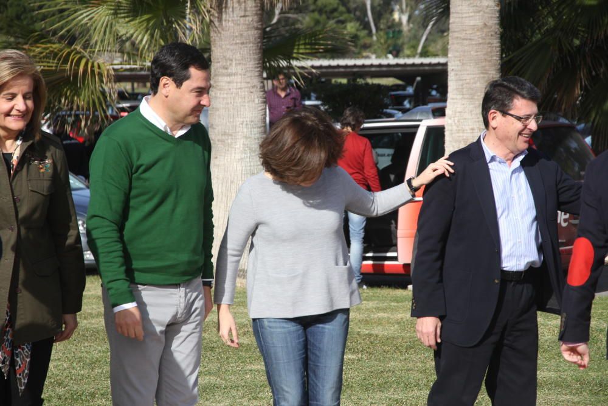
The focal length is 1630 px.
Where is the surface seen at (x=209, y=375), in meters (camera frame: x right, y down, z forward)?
(-0.66, 1.21, 11.44)

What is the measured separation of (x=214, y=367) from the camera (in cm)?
1180

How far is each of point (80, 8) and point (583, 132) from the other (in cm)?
1419

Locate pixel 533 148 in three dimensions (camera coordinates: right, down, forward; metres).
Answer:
(1.12, -0.27, 7.98)

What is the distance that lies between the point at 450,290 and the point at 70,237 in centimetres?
178

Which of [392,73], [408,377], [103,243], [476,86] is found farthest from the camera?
[392,73]

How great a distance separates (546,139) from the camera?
17.7 meters

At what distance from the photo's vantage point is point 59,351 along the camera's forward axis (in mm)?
12680

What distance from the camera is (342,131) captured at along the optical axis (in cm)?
731

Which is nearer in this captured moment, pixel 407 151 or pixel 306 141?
pixel 306 141

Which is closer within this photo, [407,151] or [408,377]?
[408,377]

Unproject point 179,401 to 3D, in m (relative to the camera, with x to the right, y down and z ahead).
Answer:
(-0.57, 0.90, 7.41)

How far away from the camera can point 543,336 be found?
1336 centimetres

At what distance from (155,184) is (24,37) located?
1317 cm

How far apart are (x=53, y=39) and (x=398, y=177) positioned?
177 inches

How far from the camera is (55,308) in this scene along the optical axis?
673cm

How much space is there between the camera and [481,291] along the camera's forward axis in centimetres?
729

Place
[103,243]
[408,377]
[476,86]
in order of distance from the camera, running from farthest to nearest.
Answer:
[476,86], [408,377], [103,243]

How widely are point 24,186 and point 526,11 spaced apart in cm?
1833

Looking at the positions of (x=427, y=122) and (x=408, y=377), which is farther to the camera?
(x=427, y=122)

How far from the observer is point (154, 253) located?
6.96m

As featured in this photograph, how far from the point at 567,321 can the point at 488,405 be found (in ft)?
12.4

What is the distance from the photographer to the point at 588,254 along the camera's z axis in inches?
255
